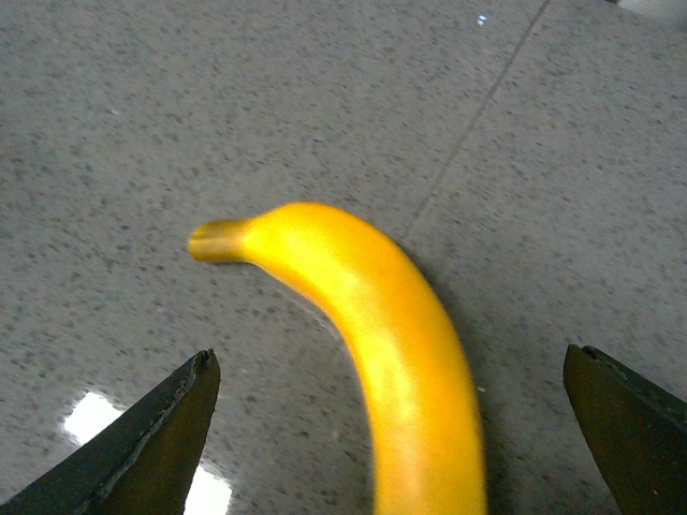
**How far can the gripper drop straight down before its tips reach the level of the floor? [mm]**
66

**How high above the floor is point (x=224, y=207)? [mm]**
0

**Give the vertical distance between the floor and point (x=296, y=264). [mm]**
28

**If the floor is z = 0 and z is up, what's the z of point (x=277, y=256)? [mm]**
25

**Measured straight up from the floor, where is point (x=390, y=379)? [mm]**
35

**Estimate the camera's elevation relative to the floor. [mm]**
168

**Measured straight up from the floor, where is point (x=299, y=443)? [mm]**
0

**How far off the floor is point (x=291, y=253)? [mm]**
28

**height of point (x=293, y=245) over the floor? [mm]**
29

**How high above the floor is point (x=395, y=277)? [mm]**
34

